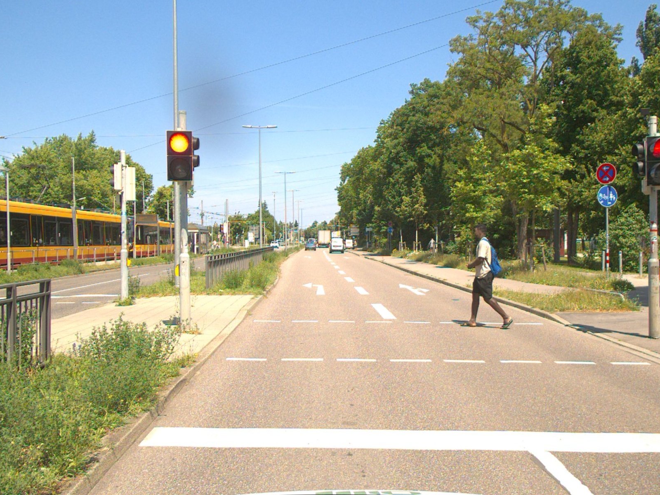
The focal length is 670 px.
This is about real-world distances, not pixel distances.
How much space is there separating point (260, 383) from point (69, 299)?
12.9 metres

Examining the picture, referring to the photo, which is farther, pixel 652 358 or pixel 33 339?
pixel 652 358

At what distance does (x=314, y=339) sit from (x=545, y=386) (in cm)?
399

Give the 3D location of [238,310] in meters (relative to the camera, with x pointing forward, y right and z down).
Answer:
(13.40, -1.85, 1.20)

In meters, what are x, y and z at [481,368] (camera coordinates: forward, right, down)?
(8.10, 1.84, 1.40)

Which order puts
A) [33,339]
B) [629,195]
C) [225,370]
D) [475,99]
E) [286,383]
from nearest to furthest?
1. [33,339]
2. [286,383]
3. [225,370]
4. [629,195]
5. [475,99]

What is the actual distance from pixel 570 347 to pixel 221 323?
5760 millimetres

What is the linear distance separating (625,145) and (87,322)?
91.6 feet

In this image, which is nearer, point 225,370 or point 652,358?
point 225,370

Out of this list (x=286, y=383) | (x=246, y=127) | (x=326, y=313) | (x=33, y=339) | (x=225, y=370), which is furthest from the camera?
(x=246, y=127)

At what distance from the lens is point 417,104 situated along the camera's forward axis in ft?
204

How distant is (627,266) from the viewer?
96.2 feet

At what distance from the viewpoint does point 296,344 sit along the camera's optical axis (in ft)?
32.4

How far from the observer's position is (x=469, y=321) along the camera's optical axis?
12.2 meters

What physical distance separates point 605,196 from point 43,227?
2811 centimetres

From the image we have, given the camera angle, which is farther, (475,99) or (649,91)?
(475,99)

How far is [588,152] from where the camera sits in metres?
37.5

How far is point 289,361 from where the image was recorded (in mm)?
8508

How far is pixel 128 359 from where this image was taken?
248 inches

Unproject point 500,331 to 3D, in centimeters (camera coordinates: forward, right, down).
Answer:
(1134, 290, 136)

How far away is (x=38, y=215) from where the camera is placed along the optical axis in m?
34.8

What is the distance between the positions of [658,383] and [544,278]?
15127mm

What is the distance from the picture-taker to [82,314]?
13.8 m
